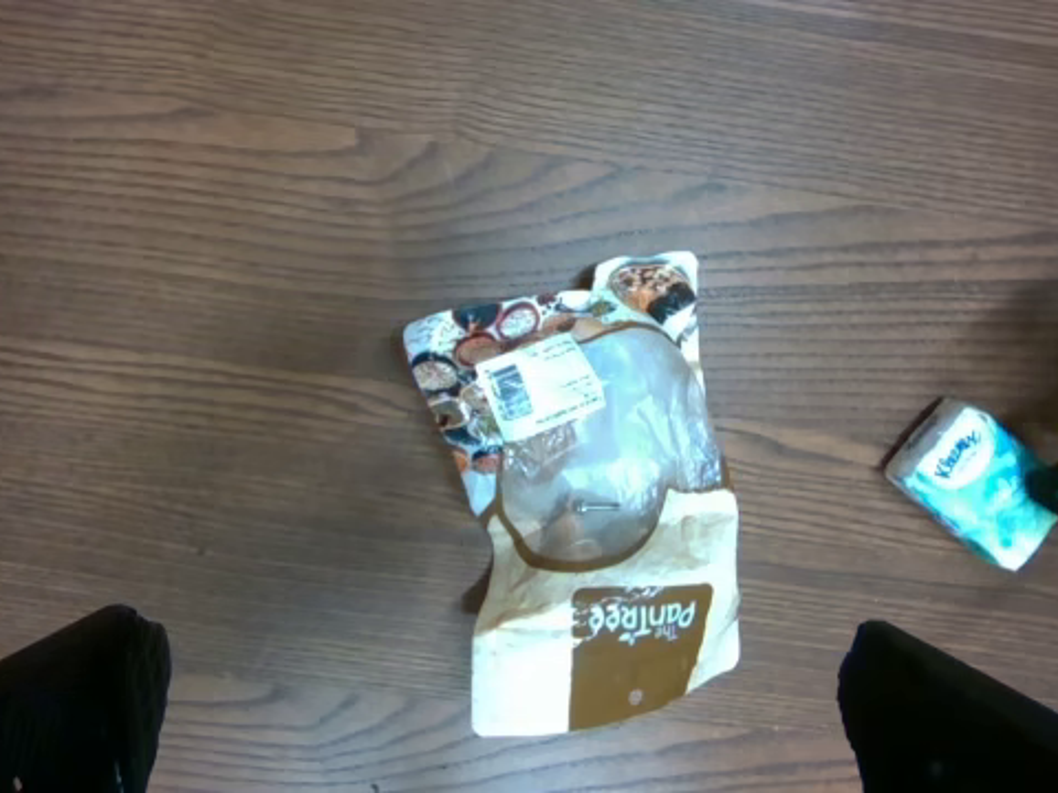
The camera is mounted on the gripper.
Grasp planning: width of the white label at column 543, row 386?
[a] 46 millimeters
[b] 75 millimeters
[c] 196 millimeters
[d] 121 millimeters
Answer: [a]
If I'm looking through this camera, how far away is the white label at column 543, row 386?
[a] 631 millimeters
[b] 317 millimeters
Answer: [b]
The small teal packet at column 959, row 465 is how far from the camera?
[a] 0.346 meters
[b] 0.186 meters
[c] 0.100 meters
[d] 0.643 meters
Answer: [a]
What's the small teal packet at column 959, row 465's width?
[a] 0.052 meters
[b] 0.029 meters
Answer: [a]
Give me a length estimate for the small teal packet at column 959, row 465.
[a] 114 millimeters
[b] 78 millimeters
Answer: [b]
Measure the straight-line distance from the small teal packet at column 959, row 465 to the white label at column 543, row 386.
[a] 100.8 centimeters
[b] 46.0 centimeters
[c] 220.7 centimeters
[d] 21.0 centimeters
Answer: [d]
